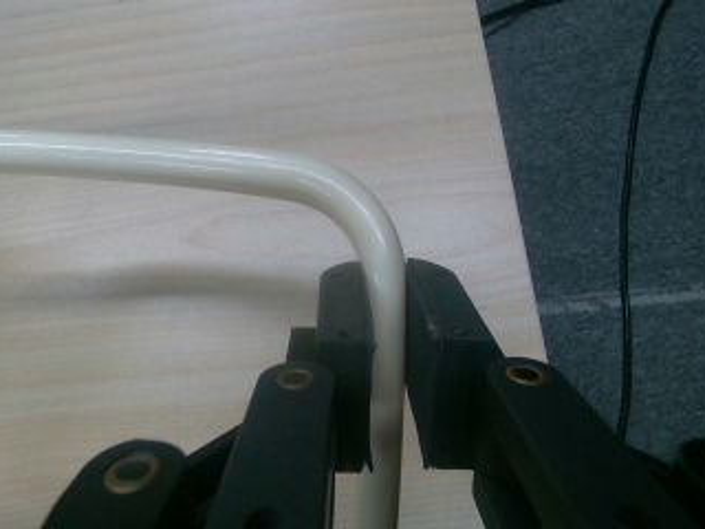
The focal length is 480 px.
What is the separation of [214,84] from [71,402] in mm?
140

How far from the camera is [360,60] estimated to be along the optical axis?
0.203m

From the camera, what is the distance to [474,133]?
194 mm

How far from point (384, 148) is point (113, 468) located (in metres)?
0.161

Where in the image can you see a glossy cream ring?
(201, 166)

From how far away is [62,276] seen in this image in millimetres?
187

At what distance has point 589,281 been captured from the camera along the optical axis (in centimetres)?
81.1

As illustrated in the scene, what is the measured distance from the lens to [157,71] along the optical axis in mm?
205

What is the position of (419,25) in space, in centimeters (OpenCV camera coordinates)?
(2.9, -10.2, 20.5)

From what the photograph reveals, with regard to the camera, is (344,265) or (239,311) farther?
(239,311)

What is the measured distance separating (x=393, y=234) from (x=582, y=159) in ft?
2.874

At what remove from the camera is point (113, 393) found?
17.7 centimetres

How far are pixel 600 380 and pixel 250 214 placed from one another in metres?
0.765

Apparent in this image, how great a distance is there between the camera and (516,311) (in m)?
0.178

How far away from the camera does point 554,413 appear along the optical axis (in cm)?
6.2

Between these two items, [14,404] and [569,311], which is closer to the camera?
[14,404]

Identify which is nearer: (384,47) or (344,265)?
(344,265)

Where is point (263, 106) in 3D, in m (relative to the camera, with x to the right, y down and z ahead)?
(-0.037, -0.066, 0.200)
